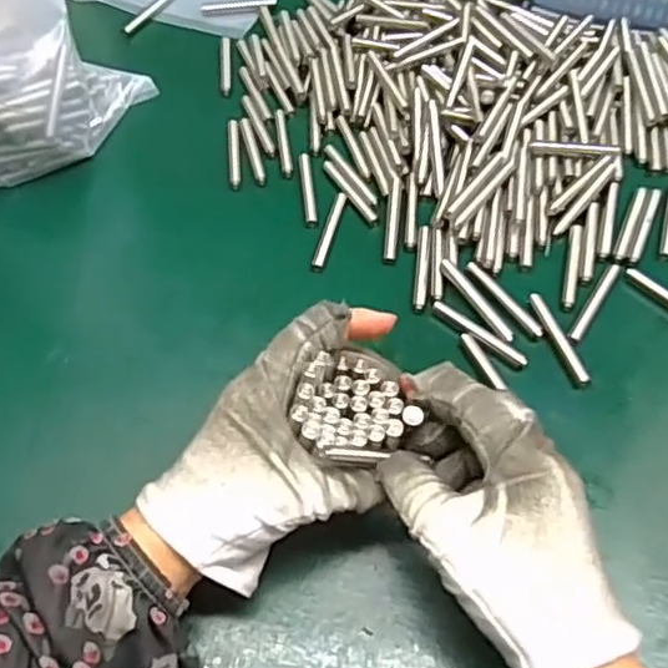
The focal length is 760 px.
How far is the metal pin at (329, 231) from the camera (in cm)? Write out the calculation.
Edge pixels: (341, 193), (315, 270)
Actual span ≈ 4.9 cm
Span in pixels = √((341 - 315)² + (270 - 193)²) = 81 px
Depth = focal length × actual span / span in pixels = 760 × 4.9 / 81 = 46.0 cm
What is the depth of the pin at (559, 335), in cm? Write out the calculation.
Edge pixels: (532, 292), (586, 386)
Actual span ≈ 5.7 cm
Span in pixels = √((586 - 532)² + (386 - 292)²) = 108 px
Depth = focal length × actual span / span in pixels = 760 × 5.7 / 108 = 40.1 cm
